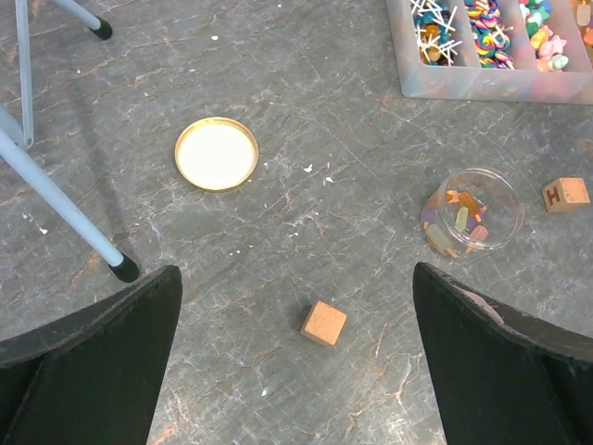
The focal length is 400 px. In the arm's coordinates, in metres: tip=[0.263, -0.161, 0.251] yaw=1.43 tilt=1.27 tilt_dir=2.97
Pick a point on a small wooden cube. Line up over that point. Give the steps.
Small wooden cube: at (325, 319)
Where the gripper would land: (270, 341)
Gap right in the picture ≈ 0.047 m
Gap up in the picture ≈ 0.017 m
Picture right, in the arm's axes = (cos(yaw), sin(yaw)) = (cos(1.43), sin(1.43)) = (0.140, 0.990)
Picture up, in the arm's axes = (-sin(yaw), cos(yaw)) = (-0.990, 0.140)
Move = gap right * picture right + gap up * picture up = 0.047 * (0.140, 0.990) + 0.017 * (-0.990, 0.140) = (-0.010, 0.049) m
Goal = tip + move = (0.263, -0.161) + (-0.010, 0.049) = (0.253, -0.112) m
Length of the move = sqrt((-0.010)^2 + 0.049^2) = 0.050 m
Lined up before moving (within 0.02 m)? 0.050 >= 0.02, so no
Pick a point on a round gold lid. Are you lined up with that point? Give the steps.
Round gold lid: at (217, 150)
Where the gripper would land: (270, 341)
Gap right in the picture ≈ -0.062 m
Gap up in the picture ≈ 0.194 m
Picture right, in the arm's axes = (cos(yaw), sin(yaw)) = (cos(1.43), sin(1.43)) = (0.140, 0.990)
Picture up, in the arm's axes = (-sin(yaw), cos(yaw)) = (-0.990, 0.140)
Move = gap right * picture right + gap up * picture up = -0.062 * (0.140, 0.990) + 0.194 * (-0.990, 0.140) = (-0.201, -0.034) m
Goal = tip + move = (0.263, -0.161) + (-0.201, -0.034) = (0.062, -0.195) m
Length of the move = sqrt((-0.201)^2 + (-0.034)^2) = 0.204 m
Lined up (within 0.02 m)? 0.204 >= 0.02, so no
